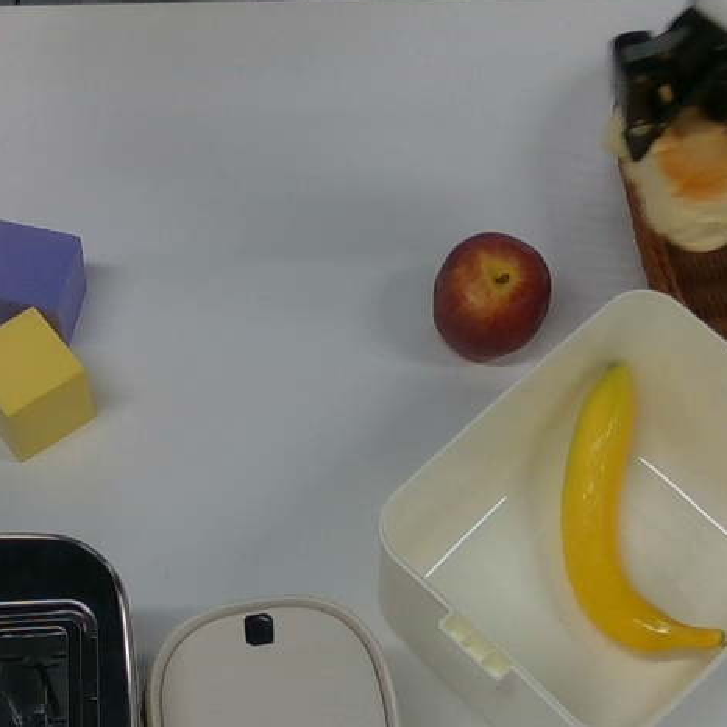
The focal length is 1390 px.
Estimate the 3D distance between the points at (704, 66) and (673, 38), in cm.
2.7
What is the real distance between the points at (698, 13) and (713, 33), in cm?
1.4
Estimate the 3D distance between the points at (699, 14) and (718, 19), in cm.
1.4
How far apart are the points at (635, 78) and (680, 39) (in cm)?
3.0
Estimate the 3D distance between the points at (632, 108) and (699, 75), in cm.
3.9
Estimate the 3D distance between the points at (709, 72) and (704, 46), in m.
0.018
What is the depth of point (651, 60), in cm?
75.3
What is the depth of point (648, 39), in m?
0.746
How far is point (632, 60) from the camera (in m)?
0.743
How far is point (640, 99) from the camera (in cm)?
77.1
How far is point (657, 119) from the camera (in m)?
0.797
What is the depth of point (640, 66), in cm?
74.1
